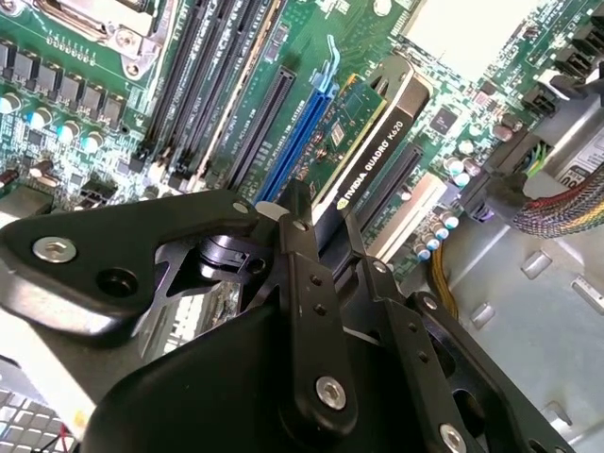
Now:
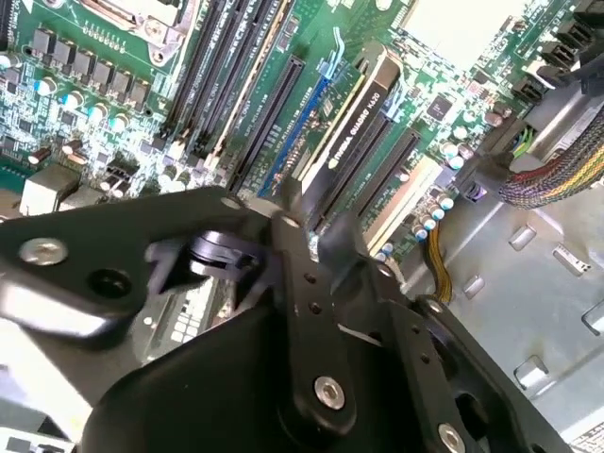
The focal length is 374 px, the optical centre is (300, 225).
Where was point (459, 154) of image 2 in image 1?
[464, 170]
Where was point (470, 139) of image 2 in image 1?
[476, 153]
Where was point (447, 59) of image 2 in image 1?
[452, 69]
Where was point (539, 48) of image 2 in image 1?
[552, 56]
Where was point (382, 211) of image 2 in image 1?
[382, 231]
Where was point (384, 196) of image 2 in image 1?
[384, 215]
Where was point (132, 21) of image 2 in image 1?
[102, 30]
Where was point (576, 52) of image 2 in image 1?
[592, 59]
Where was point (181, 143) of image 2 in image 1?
[161, 164]
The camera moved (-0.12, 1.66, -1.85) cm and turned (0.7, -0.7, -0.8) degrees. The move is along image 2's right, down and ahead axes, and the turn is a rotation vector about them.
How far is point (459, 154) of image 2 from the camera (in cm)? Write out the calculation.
Match in image 1: (464, 170)
Lens distortion: small
Corrected for the turn = (464, 170) rotated by (-0.7, 0.7, 0.8) degrees = (470, 177)
Shift in y = 177 − 154 = 23 px
Pixels from centre = 177 − 225 = -48 px
Depth = (focal length × move down − pixels from centre × move ahead) ÷ shift = (374 × 1.66 − (-48) × (-1.85)) ÷ 23 = (620.84 − 88.8) ÷ 23 = 532.04 ÷ 23 = 23.1 cm
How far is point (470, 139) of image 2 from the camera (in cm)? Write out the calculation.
Match in image 1: (476, 153)
Lens distortion: small
Corrected for the turn = (476, 153) rotated by (-0.7, 0.7, 0.8) degrees = (482, 160)
Shift in y = 160 − 139 = 21 px
Pixels from centre = 160 − 225 = -65 px
Depth = (focal length × move down − pixels from centre × move ahead) ÷ shift = (374 × 1.66 − (-65) × (-1.85)) ÷ 21 = (620.84 − 120.25) ÷ 21 = 500.59 ÷ 21 = 23.8 cm
